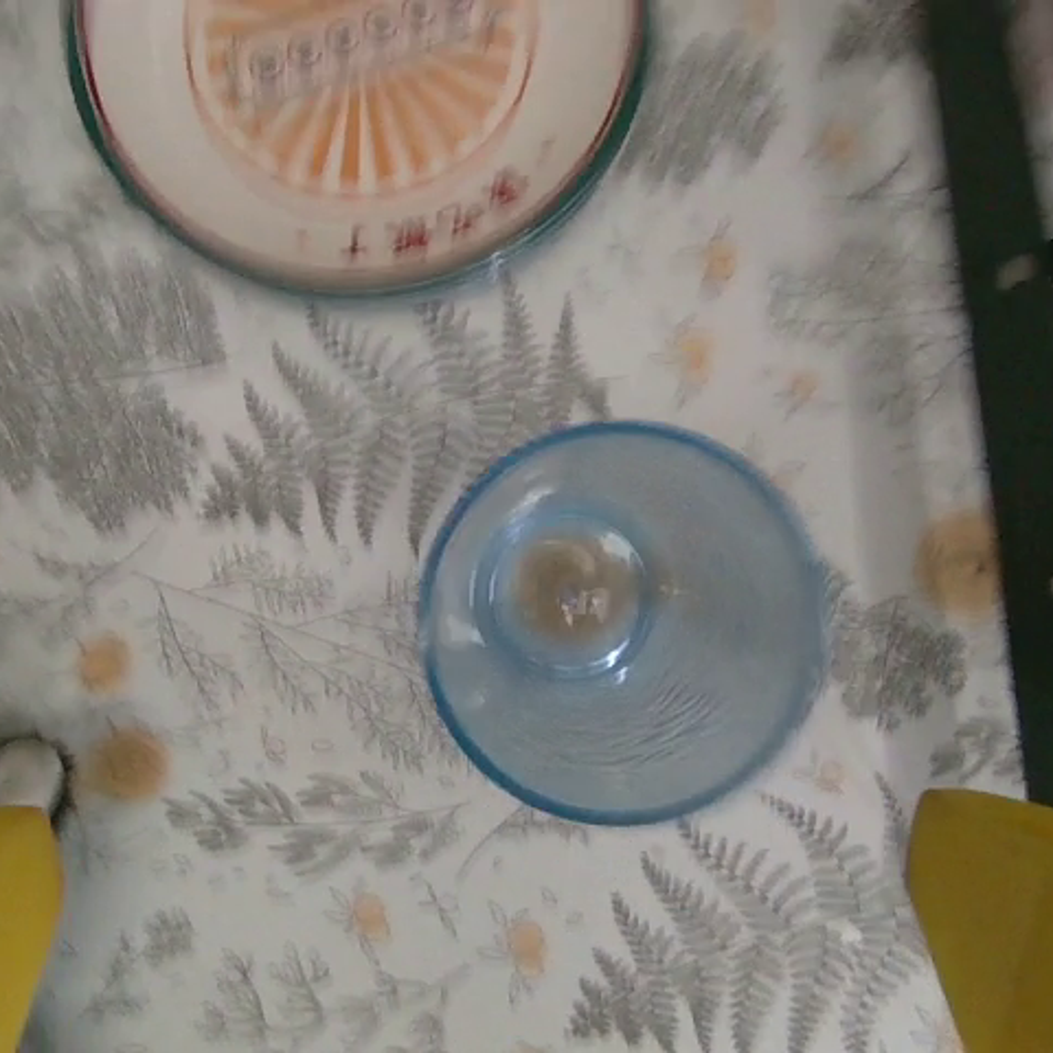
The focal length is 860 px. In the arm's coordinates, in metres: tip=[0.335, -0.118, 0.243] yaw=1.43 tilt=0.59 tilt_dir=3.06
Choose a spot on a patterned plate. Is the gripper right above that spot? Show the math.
Patterned plate: at (338, 148)
Where the gripper would land: (491, 750)
Gap right in the picture ~ -0.052 m
Gap up in the picture ~ 0.195 m
Picture right, in the arm's axes = (cos(yaw), sin(yaw)) = (cos(1.43), sin(1.43)) = (0.140, 0.990)
Picture up, in the arm's axes = (-sin(yaw), cos(yaw)) = (-0.990, 0.140)
Move = gap right * picture right + gap up * picture up = -0.052 * (0.140, 0.990) + 0.195 * (-0.990, 0.140) = (-0.200, -0.024) m
Goal = tip + move = (0.335, -0.118) + (-0.200, -0.024) = (0.135, -0.142) m
Distance to move = sqrt((-0.200)**2 + (-0.024)**2) = 0.201 m
Lined up (within 0.02 m)? 0.201 >= 0.02, so no
